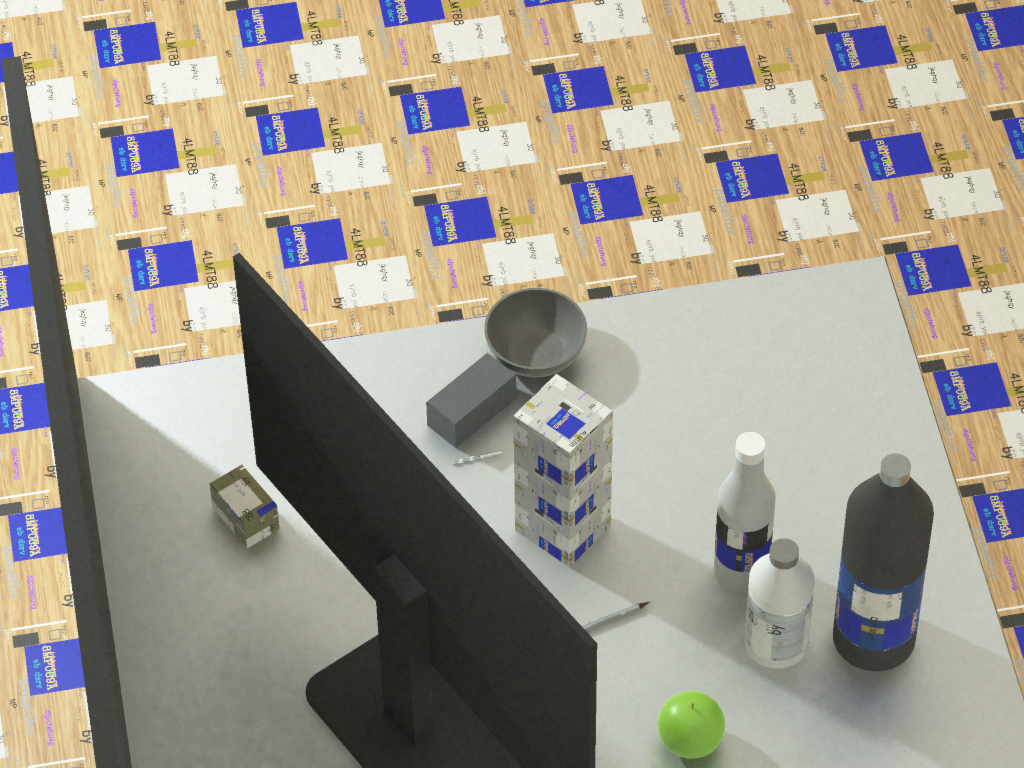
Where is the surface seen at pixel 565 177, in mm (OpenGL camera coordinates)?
(77, 296, -5234)

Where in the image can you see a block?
[471,400]

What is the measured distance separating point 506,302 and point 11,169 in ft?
4.503

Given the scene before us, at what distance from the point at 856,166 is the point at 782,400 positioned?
1.239 m

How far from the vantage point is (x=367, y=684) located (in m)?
3.834

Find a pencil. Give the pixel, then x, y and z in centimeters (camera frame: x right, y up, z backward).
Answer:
[614,616], at (10.9, -24.7, -388.5)

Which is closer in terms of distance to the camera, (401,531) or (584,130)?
(401,531)

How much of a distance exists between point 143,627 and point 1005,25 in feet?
6.690

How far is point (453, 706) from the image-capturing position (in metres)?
3.816

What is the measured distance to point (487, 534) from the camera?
3.359 metres

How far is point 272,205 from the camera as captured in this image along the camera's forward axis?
5.209 meters

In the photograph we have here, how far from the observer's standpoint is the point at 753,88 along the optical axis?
17.494 feet

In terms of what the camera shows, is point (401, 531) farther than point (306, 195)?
No

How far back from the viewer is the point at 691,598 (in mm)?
3906

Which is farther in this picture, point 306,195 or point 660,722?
point 306,195

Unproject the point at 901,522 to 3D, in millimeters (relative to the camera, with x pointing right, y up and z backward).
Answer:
(389, -138, -3652)

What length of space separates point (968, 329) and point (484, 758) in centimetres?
151.6

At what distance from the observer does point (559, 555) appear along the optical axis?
3.928m

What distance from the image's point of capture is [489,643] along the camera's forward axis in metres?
3.508
